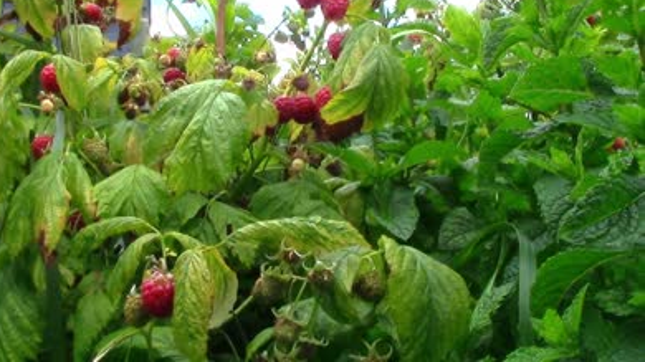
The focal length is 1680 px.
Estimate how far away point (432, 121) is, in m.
0.984
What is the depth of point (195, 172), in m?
0.810
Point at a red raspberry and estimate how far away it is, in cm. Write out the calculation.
Location: (159, 293)
Edges: (157, 316), (159, 270)
Apparent size = √((159 − 157)² + (316 − 270)²) = 46 px
Actual size ≈ 2.1 cm
Distance = focal length × actual size ÷ apparent size = 1680 × 2.1 ÷ 46 = 76.7 cm
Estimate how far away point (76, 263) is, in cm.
89.6
